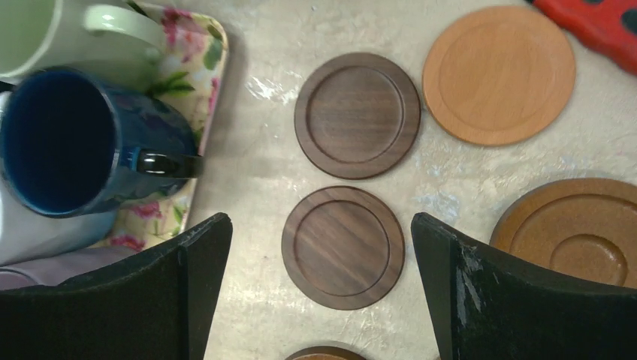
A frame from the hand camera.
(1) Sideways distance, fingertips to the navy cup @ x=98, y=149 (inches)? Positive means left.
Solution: +6.4
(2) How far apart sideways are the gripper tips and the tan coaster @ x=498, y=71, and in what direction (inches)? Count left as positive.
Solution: -4.5
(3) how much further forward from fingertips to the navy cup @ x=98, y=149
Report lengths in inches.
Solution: 3.3
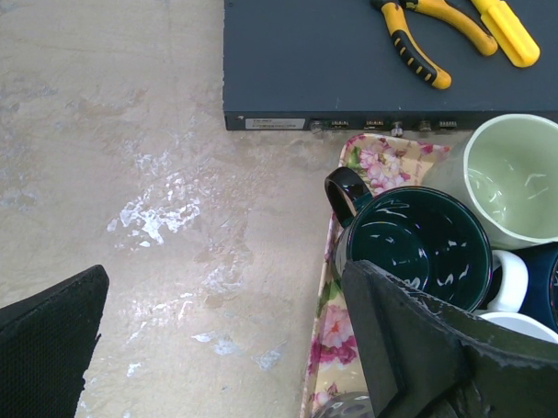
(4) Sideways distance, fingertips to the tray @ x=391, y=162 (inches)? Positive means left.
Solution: -5.1
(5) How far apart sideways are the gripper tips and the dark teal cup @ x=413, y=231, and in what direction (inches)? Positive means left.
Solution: -5.2
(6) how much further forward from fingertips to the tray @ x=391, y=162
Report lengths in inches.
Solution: 7.0
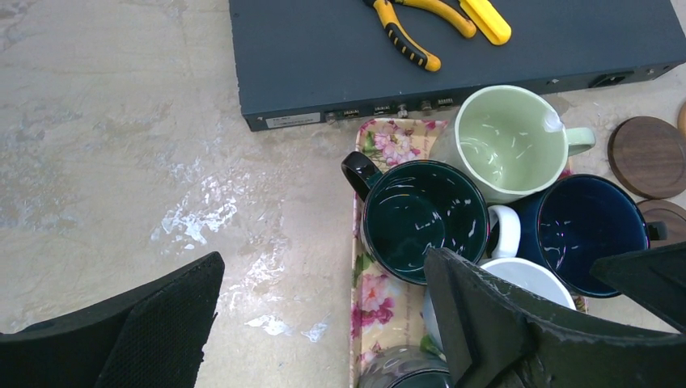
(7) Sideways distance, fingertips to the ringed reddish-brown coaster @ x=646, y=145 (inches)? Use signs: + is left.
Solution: -12.6
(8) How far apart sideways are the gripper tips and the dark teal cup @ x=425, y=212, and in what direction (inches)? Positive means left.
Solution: -3.0
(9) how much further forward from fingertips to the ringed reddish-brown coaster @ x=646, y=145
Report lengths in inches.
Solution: 7.9
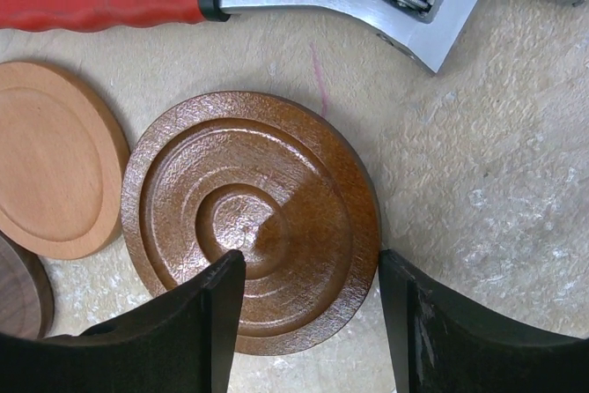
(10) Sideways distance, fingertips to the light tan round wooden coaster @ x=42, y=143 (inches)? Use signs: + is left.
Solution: +4.7
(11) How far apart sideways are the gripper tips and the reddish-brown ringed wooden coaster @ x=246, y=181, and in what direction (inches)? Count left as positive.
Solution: +1.0
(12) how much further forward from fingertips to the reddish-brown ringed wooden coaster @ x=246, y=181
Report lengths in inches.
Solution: 0.8
